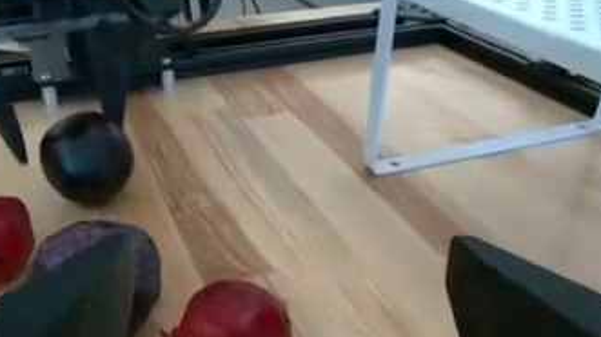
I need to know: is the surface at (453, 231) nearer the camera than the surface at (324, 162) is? yes
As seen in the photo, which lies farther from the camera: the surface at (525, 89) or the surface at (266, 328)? the surface at (525, 89)
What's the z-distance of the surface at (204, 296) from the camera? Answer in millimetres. 243 mm
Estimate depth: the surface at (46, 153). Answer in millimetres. 344 mm
